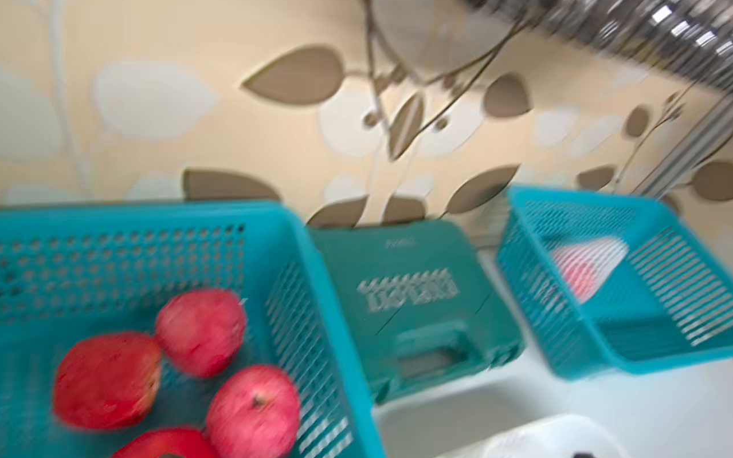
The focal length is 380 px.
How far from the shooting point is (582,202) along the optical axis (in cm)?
57.7

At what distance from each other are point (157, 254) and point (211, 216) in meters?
0.057

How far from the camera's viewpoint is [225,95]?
0.318 m

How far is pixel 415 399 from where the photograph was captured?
1.281 ft

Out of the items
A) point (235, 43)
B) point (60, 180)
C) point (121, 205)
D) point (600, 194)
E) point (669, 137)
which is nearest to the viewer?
point (235, 43)

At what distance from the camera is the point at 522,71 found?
1.366 feet

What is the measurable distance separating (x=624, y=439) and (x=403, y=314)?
0.308 m

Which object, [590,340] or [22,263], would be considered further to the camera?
[590,340]

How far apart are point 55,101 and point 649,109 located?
697 millimetres

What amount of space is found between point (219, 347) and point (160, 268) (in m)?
0.095

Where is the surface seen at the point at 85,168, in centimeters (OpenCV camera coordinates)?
(-22.4, -4.4, 31.7)

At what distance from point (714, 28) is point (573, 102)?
0.855 ft

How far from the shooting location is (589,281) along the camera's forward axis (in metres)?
0.505

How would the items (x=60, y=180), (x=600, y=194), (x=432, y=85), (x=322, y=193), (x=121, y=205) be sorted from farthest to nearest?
(x=600, y=194) → (x=322, y=193) → (x=432, y=85) → (x=121, y=205) → (x=60, y=180)

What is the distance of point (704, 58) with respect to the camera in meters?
0.247

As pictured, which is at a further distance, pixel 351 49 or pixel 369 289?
pixel 369 289

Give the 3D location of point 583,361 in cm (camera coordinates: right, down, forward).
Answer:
(24.3, 14.0, 41.4)

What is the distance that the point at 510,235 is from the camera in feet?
1.711

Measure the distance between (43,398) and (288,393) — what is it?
196 mm

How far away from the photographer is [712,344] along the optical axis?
1.763 feet

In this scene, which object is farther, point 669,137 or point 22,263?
point 669,137

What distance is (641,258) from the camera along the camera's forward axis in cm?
66.3

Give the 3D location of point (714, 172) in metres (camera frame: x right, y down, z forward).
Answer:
(0.614, -0.092, 0.666)
